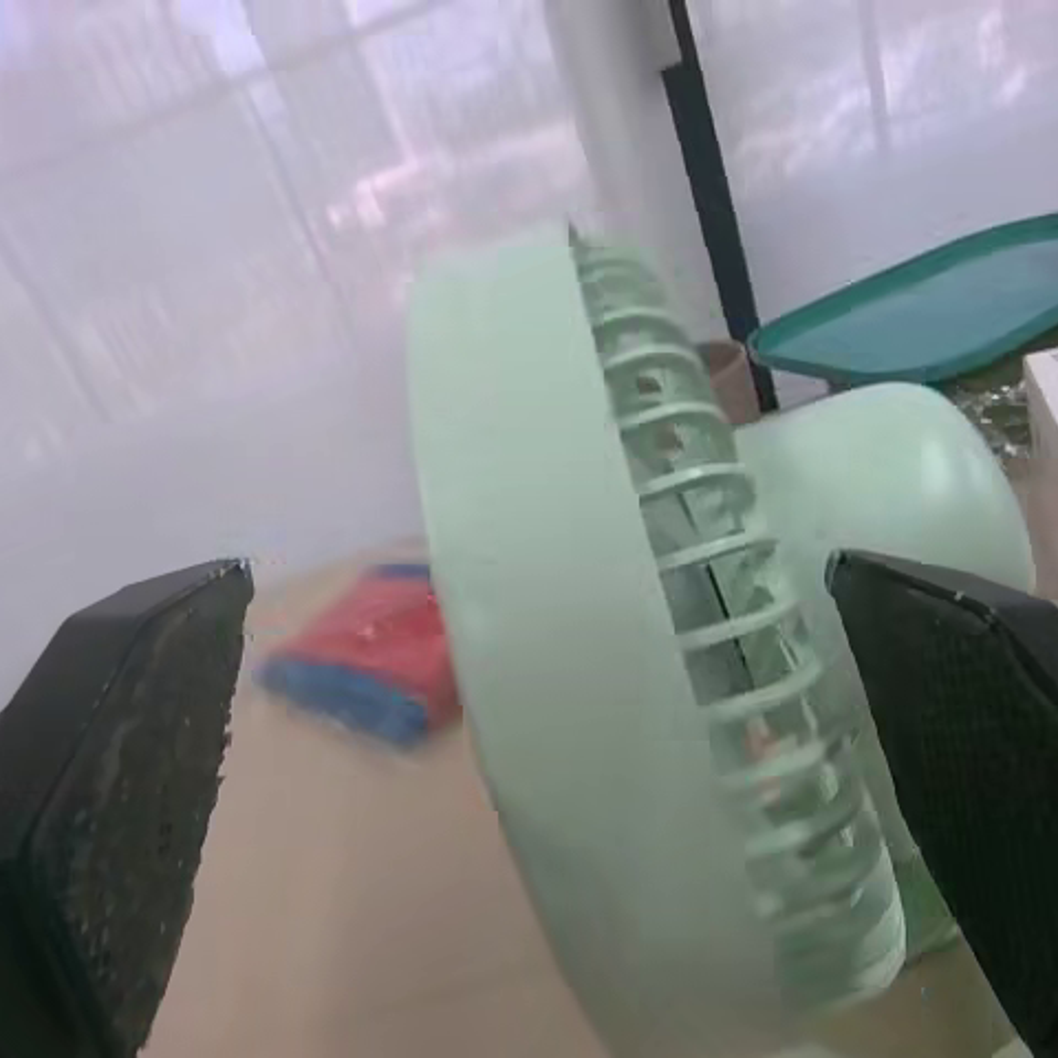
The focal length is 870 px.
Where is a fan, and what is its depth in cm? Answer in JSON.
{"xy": [682, 759], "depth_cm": 8.2}
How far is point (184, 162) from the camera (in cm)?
64.2
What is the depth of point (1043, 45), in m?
0.67
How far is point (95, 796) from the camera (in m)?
0.06
